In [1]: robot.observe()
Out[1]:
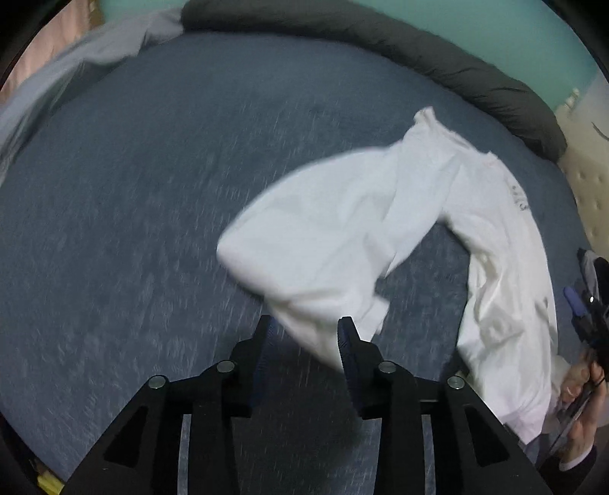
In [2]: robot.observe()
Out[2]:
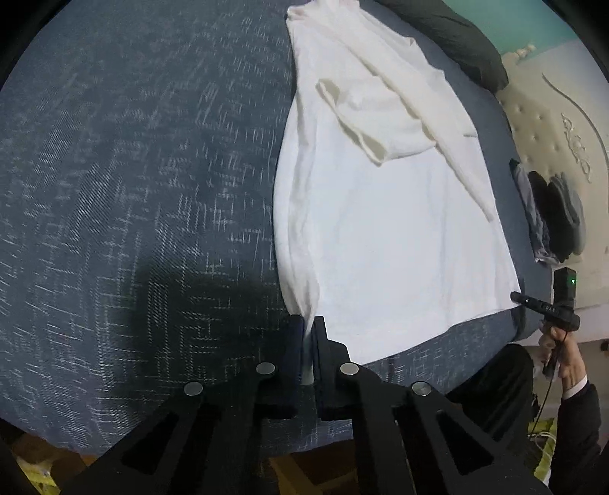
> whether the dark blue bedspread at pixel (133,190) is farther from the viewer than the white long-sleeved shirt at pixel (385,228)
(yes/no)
No
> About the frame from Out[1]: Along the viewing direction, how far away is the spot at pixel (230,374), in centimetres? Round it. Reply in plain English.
It's 7 centimeters away.
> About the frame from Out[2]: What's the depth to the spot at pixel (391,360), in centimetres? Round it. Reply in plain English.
18 centimeters, roughly.
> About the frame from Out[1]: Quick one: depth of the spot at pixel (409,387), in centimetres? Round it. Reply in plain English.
It's 7 centimeters away.
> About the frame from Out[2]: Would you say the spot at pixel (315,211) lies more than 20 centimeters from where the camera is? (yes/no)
No
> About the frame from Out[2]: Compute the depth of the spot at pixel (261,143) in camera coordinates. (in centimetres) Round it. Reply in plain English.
Around 14 centimeters.
